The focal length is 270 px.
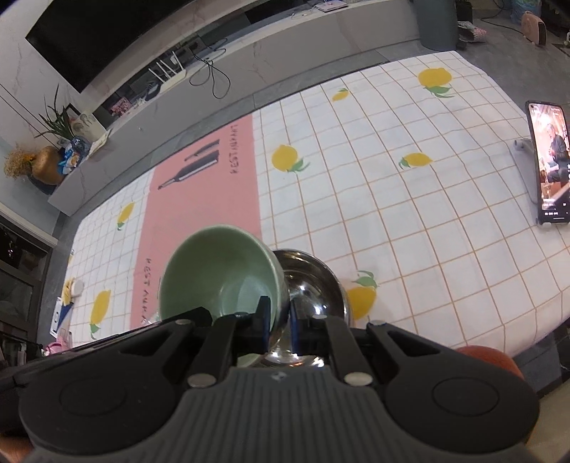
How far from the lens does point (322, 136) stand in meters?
0.429

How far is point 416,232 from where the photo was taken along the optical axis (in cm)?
29.5

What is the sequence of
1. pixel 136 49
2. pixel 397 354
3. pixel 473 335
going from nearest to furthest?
1. pixel 397 354
2. pixel 473 335
3. pixel 136 49

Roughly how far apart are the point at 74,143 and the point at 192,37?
114.5cm

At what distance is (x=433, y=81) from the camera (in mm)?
386

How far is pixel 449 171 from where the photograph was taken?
0.307m

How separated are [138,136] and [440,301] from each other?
1.799 meters

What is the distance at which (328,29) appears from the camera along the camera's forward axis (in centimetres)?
107.5

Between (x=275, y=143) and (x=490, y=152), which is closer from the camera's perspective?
(x=490, y=152)

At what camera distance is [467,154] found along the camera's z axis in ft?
0.993

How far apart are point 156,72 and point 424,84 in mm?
1581

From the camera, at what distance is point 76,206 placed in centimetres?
185.0

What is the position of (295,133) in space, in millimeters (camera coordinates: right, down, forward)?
(26, -194, 460)

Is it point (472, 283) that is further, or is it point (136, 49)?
point (136, 49)

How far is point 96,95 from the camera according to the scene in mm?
1336

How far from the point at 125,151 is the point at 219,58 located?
89.8 centimetres

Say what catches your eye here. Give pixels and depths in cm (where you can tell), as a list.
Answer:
- steel bowl (315, 285)
- green bowl (217, 274): 18.0 cm

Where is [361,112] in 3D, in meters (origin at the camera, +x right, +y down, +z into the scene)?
(0.142, -0.226, 0.421)
